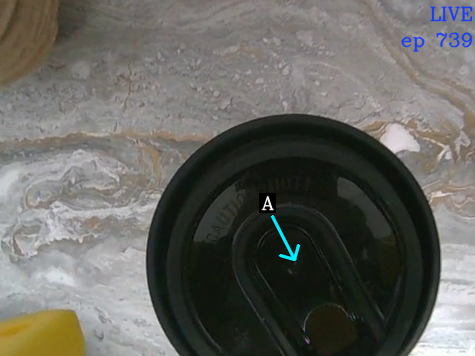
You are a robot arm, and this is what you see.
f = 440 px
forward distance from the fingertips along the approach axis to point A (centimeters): 3.3
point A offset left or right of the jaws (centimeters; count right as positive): +0.3
